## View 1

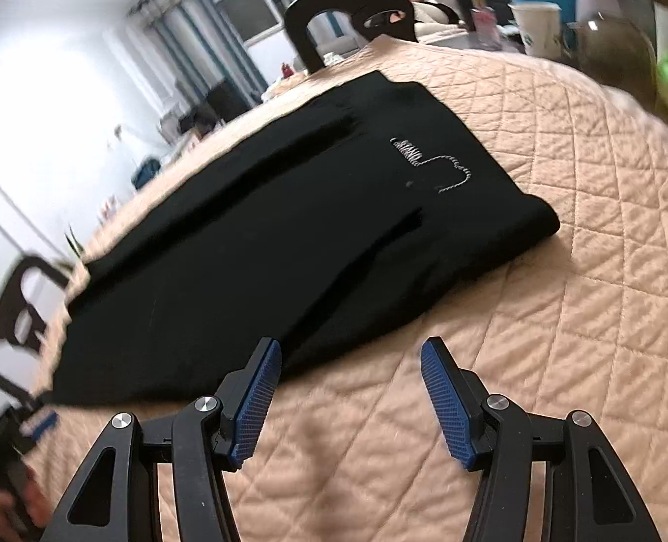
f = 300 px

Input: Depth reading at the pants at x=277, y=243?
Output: 202 mm.
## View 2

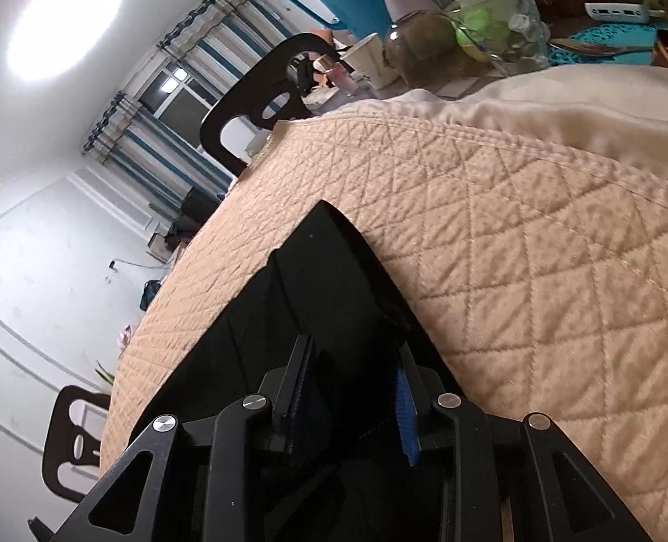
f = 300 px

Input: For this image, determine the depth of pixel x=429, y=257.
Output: 157 mm.
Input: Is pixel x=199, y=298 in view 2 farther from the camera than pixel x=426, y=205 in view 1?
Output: Yes.
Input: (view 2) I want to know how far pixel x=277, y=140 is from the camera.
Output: 613 mm.
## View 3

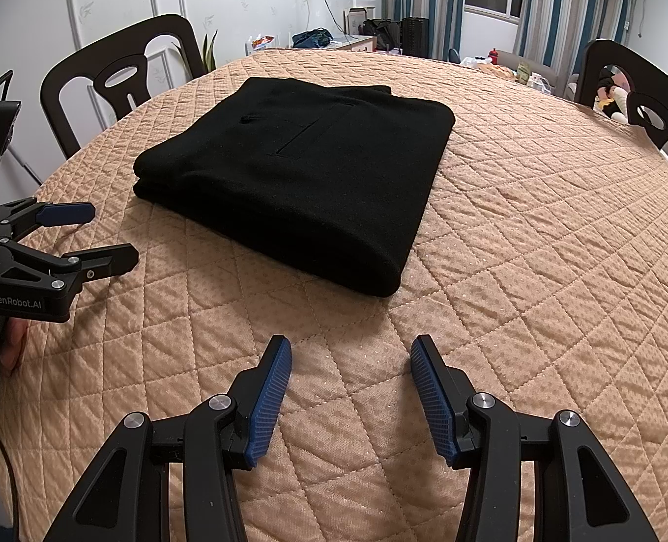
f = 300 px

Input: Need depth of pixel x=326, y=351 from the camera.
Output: 123 mm.
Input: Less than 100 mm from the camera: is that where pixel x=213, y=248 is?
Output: No.
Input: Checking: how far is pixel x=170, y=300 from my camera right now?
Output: 143 mm.
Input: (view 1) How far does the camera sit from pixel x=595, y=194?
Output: 116 mm.
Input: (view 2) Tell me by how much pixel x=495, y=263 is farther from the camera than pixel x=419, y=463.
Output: 63 mm.
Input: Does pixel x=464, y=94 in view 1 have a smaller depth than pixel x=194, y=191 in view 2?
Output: Yes.
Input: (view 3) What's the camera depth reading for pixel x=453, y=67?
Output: 416 mm.
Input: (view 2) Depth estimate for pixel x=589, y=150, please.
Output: 88 mm.
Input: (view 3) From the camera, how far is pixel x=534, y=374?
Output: 106 mm.
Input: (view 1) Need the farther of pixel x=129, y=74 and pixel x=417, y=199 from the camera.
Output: Pixel x=129, y=74.
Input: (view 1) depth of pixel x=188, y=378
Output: 168 mm.
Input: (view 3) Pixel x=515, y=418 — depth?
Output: 65 mm.
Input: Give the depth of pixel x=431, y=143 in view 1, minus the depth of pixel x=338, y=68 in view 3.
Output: -196 mm.
